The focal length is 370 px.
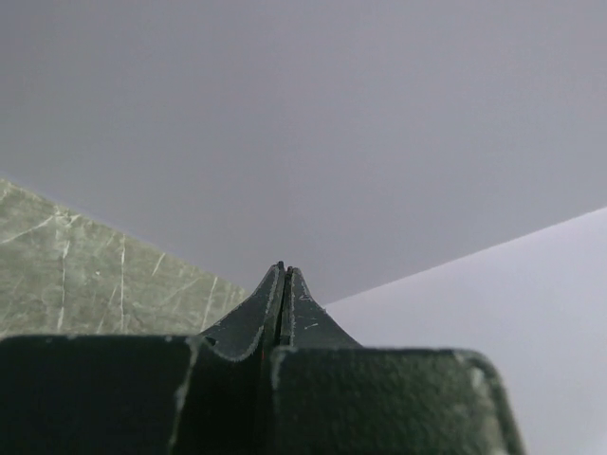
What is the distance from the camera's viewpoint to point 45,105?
18.42 inches

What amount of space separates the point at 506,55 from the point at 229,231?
532 mm

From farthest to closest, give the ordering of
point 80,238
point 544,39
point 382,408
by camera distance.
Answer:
point 80,238
point 544,39
point 382,408

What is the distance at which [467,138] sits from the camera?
0.585 m

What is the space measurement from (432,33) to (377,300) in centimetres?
71.0

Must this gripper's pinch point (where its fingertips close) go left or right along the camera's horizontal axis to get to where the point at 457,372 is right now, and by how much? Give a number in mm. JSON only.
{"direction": "right", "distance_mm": 19}

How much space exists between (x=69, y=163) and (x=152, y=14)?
0.908 ft

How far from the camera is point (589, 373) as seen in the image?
2.245 feet

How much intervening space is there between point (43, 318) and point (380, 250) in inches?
25.36

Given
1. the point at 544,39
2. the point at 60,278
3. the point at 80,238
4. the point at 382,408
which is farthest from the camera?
the point at 80,238

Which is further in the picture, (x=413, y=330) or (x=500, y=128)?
(x=413, y=330)

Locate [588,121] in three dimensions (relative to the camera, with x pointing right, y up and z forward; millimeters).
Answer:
(454, 172, 582)

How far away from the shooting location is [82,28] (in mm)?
398

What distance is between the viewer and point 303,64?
0.456m

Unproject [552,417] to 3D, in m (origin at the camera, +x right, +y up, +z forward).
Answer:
(0.469, -0.352, 0.688)

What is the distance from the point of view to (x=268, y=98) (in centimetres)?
48.9

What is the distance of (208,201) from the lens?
651 millimetres

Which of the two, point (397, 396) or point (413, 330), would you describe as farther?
point (413, 330)

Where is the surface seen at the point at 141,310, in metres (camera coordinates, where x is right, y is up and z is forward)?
(-0.288, -0.145, 0.663)

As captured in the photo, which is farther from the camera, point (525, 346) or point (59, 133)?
point (525, 346)

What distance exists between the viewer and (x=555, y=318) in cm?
75.2

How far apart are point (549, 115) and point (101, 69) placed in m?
0.629

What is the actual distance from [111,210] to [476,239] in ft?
2.517

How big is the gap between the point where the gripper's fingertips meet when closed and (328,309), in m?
0.955

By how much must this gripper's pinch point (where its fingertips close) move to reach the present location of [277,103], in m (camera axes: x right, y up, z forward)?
(-0.027, 0.188, 0.350)

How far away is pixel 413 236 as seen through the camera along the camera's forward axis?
81.3cm

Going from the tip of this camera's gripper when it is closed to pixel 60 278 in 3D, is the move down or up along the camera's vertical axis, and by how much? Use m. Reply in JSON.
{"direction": "down", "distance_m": 0.056}
